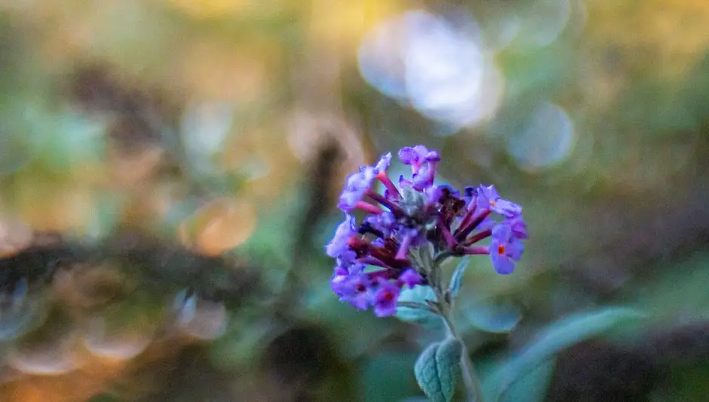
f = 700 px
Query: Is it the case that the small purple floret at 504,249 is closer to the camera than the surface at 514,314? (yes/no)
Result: yes
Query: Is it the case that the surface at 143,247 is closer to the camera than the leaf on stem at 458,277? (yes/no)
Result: no
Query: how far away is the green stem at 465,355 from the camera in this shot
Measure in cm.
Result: 12.9 cm
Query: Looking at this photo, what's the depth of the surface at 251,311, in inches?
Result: 6.5 in
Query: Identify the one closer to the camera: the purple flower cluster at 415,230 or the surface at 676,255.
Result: the purple flower cluster at 415,230
